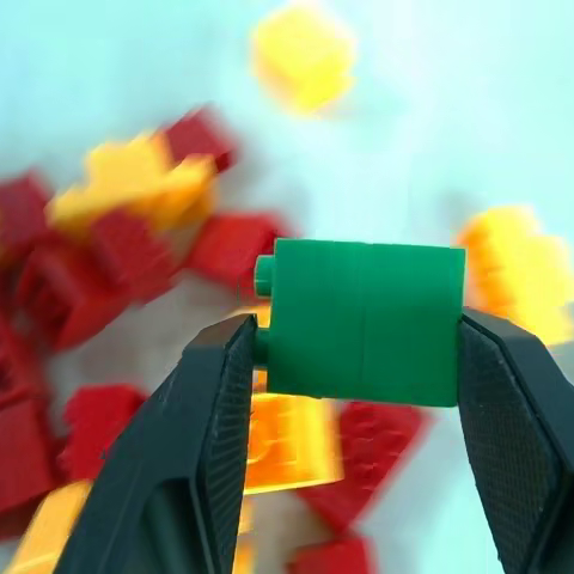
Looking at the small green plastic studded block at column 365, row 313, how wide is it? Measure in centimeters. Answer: 3.7 centimeters
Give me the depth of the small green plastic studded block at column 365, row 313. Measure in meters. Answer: 0.093 meters
